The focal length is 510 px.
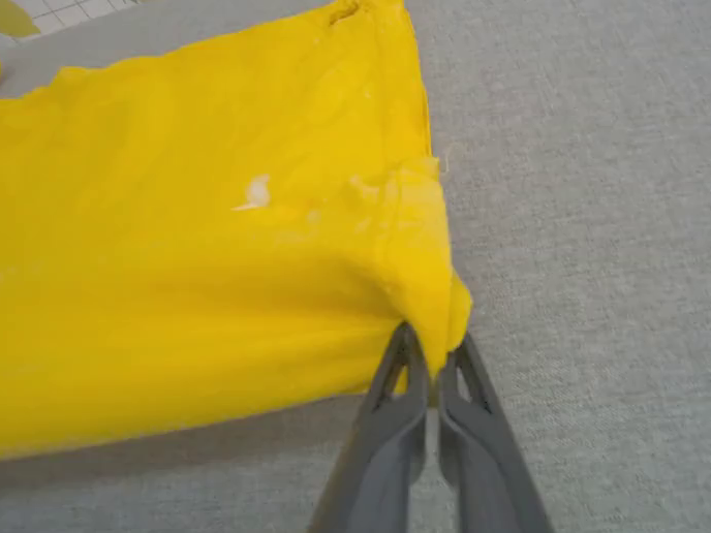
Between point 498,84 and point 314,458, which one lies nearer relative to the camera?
point 314,458

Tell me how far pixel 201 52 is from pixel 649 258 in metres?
0.24

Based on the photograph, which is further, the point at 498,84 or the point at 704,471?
the point at 498,84

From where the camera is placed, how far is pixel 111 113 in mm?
275

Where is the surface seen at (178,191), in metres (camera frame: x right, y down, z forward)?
(-0.073, -0.031, 0.223)

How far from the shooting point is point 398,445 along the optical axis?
7.3cm

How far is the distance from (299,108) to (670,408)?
18.6cm

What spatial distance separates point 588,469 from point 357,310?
0.08m

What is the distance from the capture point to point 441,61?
9.51 inches

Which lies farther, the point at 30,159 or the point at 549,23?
the point at 30,159

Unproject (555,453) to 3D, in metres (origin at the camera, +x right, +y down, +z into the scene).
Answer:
(0.058, 0.055, 0.142)

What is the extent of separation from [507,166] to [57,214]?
194 mm

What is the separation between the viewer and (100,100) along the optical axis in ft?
0.94

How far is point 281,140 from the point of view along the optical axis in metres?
0.22

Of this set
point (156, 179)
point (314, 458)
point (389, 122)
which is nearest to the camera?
point (314, 458)

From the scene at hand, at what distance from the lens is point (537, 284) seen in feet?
0.55

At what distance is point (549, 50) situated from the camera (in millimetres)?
226

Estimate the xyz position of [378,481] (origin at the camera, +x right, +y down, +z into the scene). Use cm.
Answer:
(0.3, 2.9, 6.7)

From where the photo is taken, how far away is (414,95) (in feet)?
0.71

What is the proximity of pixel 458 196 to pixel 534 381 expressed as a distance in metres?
0.08

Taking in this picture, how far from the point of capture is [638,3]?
230 millimetres

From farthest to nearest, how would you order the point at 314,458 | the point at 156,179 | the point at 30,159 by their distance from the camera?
1. the point at 30,159
2. the point at 156,179
3. the point at 314,458

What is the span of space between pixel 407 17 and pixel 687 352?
19.5cm
